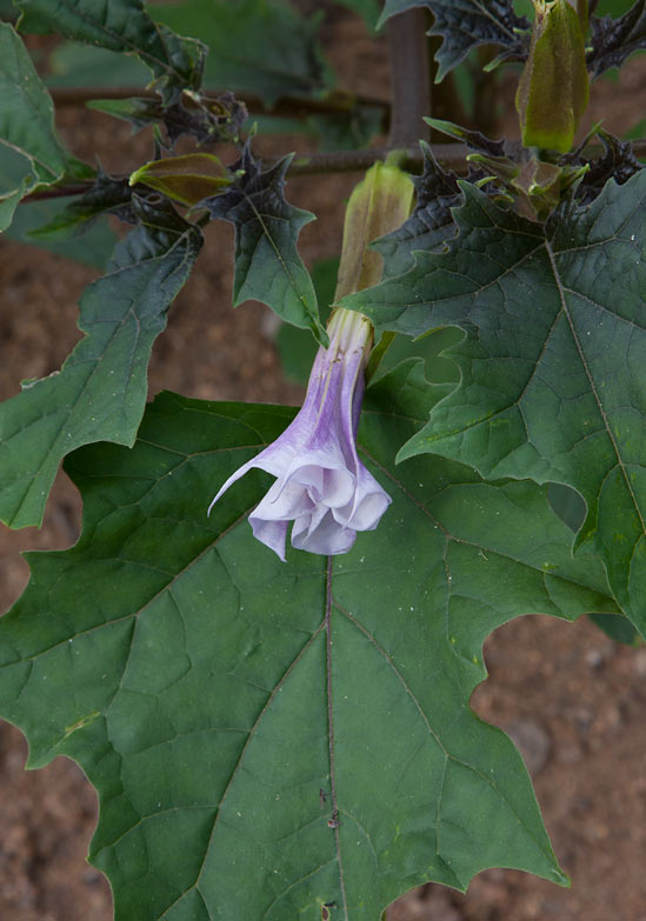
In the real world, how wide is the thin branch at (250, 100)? 0.2 inches or so.
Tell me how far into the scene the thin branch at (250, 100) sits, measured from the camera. 16.4 inches.
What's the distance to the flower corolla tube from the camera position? 10.3 inches, roughly.
